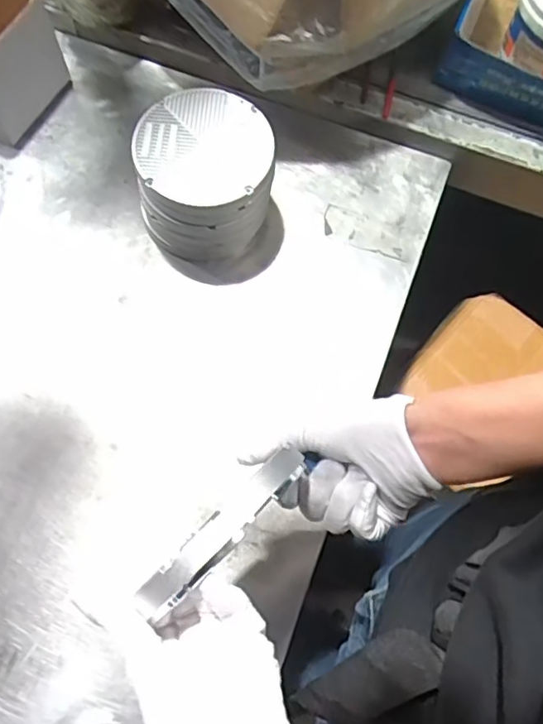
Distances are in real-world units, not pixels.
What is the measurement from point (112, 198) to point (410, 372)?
51.8 centimetres

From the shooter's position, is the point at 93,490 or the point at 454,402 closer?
the point at 454,402

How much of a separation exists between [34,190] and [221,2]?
1.040 feet

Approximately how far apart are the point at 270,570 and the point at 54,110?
24.88 inches

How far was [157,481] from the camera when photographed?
1.921 ft

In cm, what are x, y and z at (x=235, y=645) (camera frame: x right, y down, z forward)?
(-2.0, 15.6, 32.0)

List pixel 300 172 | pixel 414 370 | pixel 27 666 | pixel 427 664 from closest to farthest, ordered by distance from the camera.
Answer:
1. pixel 427 664
2. pixel 27 666
3. pixel 300 172
4. pixel 414 370

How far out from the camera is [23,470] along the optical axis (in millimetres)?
590

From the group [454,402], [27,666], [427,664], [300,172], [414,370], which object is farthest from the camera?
[414,370]

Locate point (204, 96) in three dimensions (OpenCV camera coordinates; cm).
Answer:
(-7.1, -28.3, 60.4)

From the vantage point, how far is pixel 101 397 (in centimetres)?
62.1

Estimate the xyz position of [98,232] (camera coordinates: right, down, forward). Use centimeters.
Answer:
(-21.0, -15.7, 69.3)

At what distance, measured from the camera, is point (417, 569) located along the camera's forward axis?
14.64 inches

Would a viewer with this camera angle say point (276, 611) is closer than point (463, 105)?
Yes

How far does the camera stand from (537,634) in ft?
0.868

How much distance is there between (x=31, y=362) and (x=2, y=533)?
0.181m

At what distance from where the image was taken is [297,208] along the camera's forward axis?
0.704m

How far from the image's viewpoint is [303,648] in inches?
47.42

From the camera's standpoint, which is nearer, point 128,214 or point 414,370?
point 128,214

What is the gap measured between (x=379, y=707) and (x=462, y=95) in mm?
718

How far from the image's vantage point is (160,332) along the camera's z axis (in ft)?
2.160

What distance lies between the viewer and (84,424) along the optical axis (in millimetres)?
610

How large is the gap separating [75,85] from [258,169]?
0.380 meters
